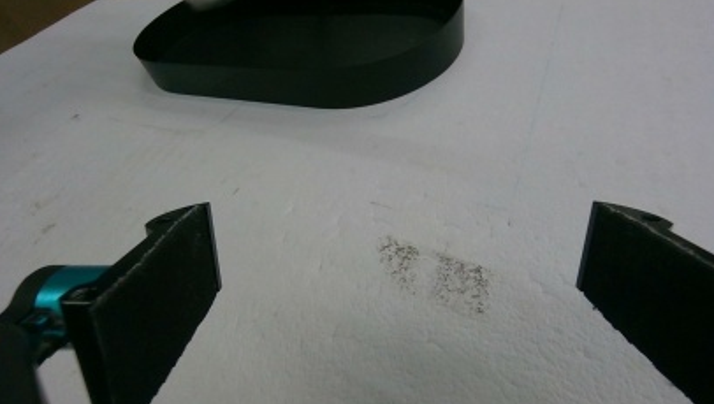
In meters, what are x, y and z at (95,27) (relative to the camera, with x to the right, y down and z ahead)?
(-0.344, -0.231, 0.499)

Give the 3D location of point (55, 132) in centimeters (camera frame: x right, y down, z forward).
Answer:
(-25.7, -5.9, 32.3)

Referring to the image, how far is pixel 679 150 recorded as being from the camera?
0.17 meters

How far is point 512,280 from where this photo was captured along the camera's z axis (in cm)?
15.1

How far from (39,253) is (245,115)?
151 mm

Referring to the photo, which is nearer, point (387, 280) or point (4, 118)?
point (387, 280)

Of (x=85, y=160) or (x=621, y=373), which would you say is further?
(x=85, y=160)

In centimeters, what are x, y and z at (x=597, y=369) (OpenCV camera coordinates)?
(7.9, 5.5, 12.4)

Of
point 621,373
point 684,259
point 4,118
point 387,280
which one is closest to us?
point 684,259

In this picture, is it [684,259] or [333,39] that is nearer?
[684,259]

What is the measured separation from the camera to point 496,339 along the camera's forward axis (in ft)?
0.45

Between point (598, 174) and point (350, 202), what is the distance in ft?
0.38

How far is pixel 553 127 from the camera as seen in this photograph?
0.658 ft

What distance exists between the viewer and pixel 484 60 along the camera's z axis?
0.25 m

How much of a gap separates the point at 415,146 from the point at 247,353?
0.440 feet

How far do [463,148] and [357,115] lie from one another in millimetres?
74

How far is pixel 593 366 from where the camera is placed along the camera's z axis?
0.12m

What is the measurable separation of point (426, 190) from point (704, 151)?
0.408 ft

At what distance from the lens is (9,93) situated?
40.7cm

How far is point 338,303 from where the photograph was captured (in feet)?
0.53

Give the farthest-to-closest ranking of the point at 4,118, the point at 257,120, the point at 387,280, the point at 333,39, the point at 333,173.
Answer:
1. the point at 4,118
2. the point at 333,39
3. the point at 257,120
4. the point at 333,173
5. the point at 387,280

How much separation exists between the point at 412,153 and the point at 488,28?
139mm

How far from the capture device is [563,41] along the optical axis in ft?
0.82
